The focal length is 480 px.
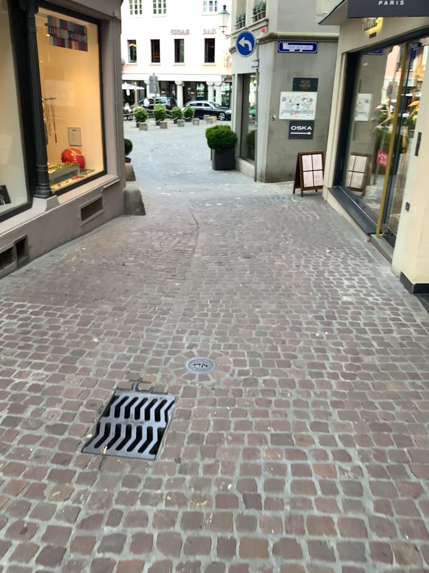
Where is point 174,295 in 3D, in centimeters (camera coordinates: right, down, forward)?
(-35, 13, 425)

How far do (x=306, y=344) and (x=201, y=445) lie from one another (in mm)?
1301

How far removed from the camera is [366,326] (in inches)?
144

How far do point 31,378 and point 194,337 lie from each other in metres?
1.14

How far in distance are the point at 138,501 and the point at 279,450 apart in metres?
0.70

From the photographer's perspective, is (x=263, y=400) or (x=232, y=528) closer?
(x=232, y=528)

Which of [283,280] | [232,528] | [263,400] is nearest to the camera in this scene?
[232,528]

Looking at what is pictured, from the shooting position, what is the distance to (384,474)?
212 cm

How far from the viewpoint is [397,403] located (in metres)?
2.65

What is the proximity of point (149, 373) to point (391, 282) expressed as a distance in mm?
2741

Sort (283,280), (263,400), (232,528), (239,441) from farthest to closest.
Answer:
(283,280), (263,400), (239,441), (232,528)

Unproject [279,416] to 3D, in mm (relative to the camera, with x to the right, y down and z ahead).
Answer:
(348, 721, 2543)

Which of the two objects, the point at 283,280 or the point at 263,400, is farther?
the point at 283,280

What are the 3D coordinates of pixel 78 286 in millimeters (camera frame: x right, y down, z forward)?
(-1234, 57, 4371)

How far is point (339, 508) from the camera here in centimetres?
193

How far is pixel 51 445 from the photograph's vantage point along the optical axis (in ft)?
7.56

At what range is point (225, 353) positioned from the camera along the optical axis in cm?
323

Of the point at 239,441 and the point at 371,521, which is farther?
the point at 239,441

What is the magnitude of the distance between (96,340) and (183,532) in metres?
1.77

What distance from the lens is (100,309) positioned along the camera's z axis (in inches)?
153

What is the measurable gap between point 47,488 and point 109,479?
0.85ft

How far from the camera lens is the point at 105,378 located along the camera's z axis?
9.55ft

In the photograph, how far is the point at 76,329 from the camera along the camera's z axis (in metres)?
3.51
